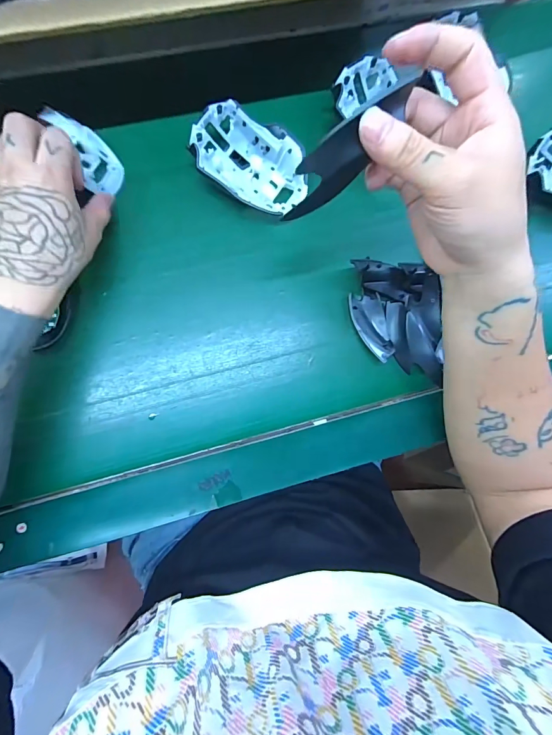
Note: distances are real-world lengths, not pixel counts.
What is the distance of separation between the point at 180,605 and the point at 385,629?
15.4 centimetres

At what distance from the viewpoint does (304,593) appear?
285 mm

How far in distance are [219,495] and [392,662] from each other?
0.182 m

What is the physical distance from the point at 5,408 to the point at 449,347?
1.120 feet

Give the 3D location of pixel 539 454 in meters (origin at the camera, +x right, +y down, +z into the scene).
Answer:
(0.202, 0.067, 0.269)

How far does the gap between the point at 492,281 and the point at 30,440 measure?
394 millimetres

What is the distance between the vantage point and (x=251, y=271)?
14.24 inches

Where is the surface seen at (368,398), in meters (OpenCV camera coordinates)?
(0.094, 0.031, 0.359)

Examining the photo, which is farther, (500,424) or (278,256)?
(278,256)

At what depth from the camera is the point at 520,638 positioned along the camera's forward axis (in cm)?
20.5

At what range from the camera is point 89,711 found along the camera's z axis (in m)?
0.192

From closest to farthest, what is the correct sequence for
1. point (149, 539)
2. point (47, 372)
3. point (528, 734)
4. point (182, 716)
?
point (528, 734) → point (182, 716) → point (47, 372) → point (149, 539)

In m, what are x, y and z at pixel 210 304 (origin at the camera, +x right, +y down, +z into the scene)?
(-0.065, -0.063, 0.352)

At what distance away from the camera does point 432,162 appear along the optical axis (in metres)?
0.179

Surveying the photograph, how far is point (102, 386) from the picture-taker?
0.329 meters

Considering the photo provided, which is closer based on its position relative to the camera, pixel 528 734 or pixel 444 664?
pixel 528 734

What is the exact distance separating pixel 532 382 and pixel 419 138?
0.184 m

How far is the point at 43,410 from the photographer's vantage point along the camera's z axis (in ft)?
1.068

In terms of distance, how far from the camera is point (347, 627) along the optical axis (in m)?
0.247

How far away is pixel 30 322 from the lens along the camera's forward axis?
25.8cm

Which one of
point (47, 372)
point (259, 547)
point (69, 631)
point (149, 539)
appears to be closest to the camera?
point (47, 372)

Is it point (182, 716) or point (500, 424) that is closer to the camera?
point (182, 716)

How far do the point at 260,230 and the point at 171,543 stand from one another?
0.374m
